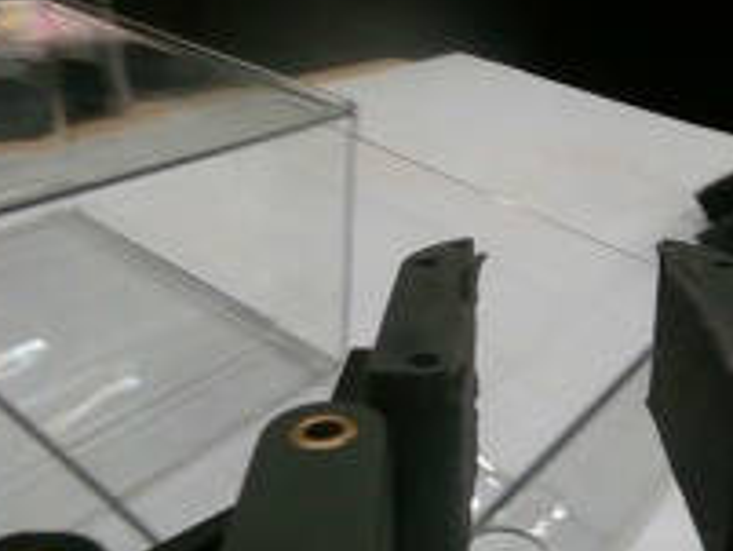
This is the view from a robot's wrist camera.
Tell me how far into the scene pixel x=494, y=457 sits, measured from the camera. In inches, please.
11.3 in
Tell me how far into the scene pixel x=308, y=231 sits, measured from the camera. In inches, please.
11.2 in
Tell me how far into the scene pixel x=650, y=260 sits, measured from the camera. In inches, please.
16.5 in
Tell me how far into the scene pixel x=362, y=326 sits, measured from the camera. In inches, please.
14.1 in
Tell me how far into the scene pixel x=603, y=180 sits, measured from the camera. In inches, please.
20.3 in
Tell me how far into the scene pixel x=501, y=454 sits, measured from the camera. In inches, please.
11.4 in
